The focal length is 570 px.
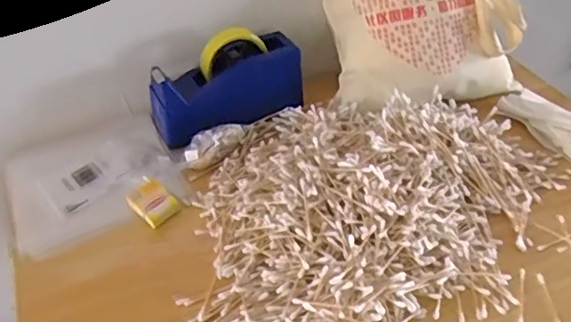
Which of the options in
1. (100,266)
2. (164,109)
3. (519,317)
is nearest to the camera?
(519,317)

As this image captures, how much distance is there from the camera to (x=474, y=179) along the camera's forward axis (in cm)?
66.4

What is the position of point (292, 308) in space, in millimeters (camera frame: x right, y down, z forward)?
(6, 143, 550)

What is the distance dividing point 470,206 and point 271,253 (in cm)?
23.5

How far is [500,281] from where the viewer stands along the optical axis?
0.580 metres

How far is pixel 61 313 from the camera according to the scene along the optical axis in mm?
578

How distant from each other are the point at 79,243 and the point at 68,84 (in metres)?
0.239

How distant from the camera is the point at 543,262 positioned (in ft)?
1.989

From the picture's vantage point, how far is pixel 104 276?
61.3 centimetres

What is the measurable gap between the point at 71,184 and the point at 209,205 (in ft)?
0.580

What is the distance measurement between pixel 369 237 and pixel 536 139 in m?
0.310

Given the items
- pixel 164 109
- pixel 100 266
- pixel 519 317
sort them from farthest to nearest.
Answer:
pixel 164 109 > pixel 100 266 > pixel 519 317

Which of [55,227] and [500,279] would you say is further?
[55,227]

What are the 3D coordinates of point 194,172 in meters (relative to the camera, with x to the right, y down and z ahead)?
(-0.116, 0.014, 0.719)

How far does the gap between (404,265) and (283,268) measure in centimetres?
12.3

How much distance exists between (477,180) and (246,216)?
0.272 meters

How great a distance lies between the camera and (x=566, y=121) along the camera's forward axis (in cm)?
73.4

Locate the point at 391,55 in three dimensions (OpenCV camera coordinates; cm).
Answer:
(14.0, -13.9, 74.7)

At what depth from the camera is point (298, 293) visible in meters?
0.563

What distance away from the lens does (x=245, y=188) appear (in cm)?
65.2

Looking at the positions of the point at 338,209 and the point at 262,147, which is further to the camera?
the point at 262,147

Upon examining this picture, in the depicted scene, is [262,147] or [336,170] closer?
[336,170]

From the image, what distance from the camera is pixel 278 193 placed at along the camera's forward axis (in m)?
0.638
